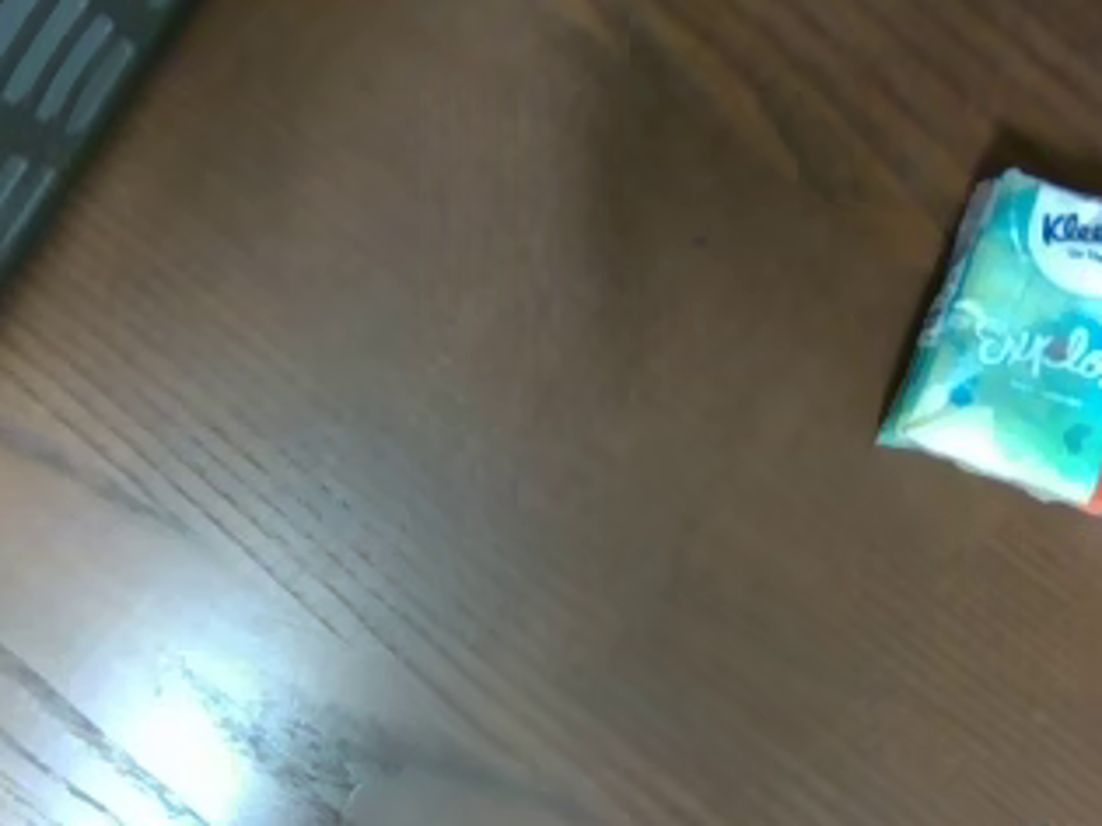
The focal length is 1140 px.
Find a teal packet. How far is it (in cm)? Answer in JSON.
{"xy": [1072, 271], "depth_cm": 28.1}
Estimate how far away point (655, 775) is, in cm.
33.2
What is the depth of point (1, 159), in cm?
26.0
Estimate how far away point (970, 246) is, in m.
0.29
